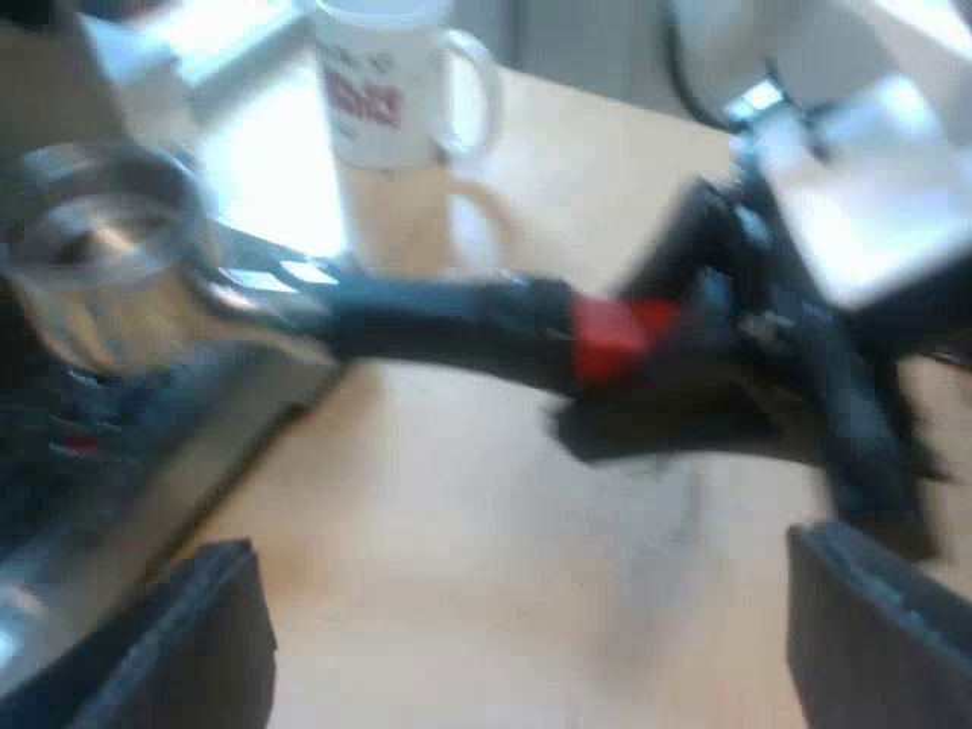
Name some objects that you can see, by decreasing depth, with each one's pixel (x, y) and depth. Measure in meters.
white mug: [381, 64]; 0.537 m
espresso machine: [100, 477]; 0.343 m

